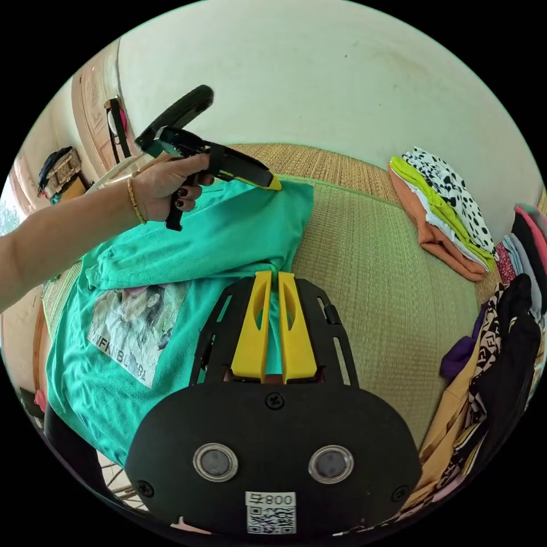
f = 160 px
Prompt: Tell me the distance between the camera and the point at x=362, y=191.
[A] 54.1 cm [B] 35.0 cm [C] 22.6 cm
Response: B

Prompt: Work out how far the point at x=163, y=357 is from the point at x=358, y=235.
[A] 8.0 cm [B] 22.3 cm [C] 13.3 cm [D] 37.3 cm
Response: D

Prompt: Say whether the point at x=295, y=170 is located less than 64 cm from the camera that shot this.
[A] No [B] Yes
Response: B

